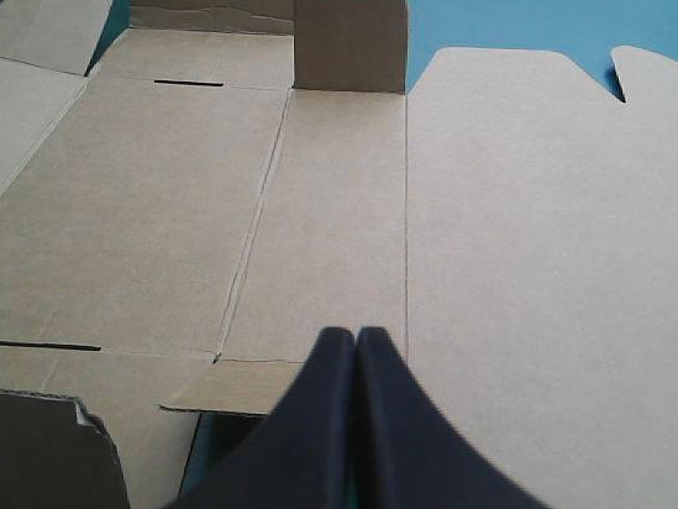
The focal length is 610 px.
Query: Give me the direct distance from the point at x=325, y=116 to the point at x=238, y=157. I need it in millimetres.
Result: 84 millimeters.
Query: Now find how far the point at x=5, y=309 is from the point at x=645, y=387. I need it in millimetres.
Result: 343 millimeters.
Query: How far does the camera sit from the point at x=367, y=272 in millimetres?
Result: 372 millimeters.
Query: The point at x=238, y=157 vs the point at x=5, y=309, which is nearer the lens?
Result: The point at x=5, y=309.
Query: what depth is the point at x=277, y=441 at
I need it in millimetres.
Result: 81 millimeters.
Query: Along the optical axis, what's the offset from the point at x=645, y=387 to the point at x=82, y=222 in millimetres?
Result: 72 millimeters.
Query: Depth of the point at x=325, y=116 from the viewer in millimetres?
Result: 485 millimeters.
Query: I'm wondering how far the point at x=367, y=272 is from the point at x=82, y=222. I need it in millimetres.
Result: 184 millimeters.
